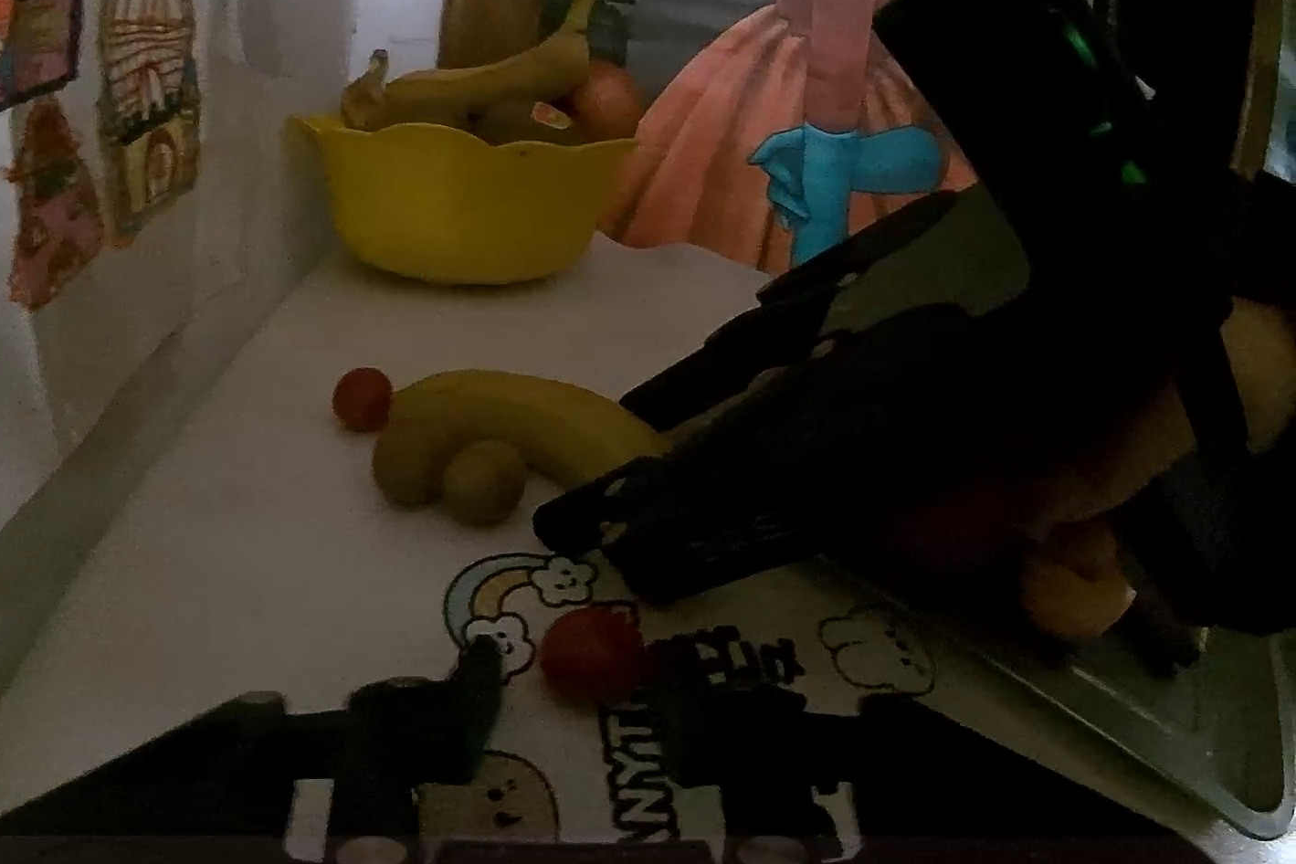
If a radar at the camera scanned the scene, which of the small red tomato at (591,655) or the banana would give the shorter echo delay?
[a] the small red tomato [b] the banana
a
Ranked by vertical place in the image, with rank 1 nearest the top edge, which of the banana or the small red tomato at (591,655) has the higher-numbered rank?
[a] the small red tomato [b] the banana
a
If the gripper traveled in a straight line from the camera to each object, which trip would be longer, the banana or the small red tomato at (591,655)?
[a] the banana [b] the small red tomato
a
